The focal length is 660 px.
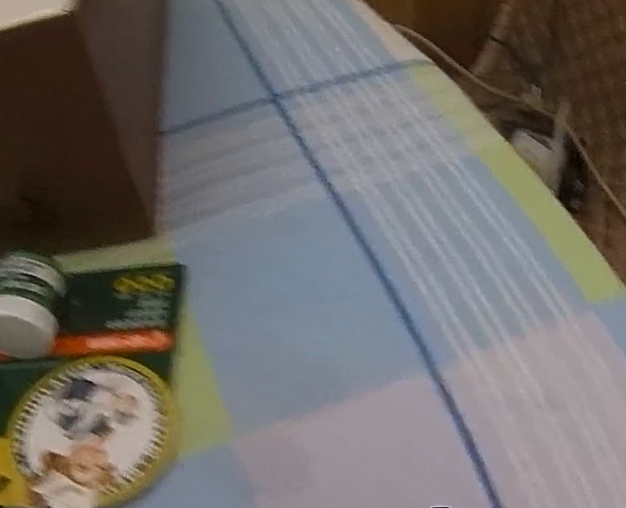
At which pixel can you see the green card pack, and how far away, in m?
[75, 397], 0.242 m

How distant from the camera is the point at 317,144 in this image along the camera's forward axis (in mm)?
327

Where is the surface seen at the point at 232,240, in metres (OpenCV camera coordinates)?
(-0.035, -0.006, 0.291)

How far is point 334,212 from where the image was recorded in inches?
11.68

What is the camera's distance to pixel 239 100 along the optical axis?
35.4 centimetres

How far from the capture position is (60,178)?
25.8 cm

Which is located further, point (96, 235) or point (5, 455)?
point (96, 235)

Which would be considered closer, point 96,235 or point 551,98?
point 96,235

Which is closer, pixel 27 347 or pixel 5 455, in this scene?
pixel 5 455

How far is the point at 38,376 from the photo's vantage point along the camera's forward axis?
0.249m

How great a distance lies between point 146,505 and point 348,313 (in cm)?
10.6

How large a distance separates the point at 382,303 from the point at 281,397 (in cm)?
5.7

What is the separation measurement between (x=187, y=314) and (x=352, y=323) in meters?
0.067

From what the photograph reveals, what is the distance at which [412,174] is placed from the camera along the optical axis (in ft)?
1.017

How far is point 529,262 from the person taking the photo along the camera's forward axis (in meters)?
0.272

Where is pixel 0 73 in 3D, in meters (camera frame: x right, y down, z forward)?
(-0.108, -0.068, 0.214)

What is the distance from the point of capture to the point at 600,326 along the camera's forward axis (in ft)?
0.815

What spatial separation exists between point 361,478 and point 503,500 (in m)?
0.049
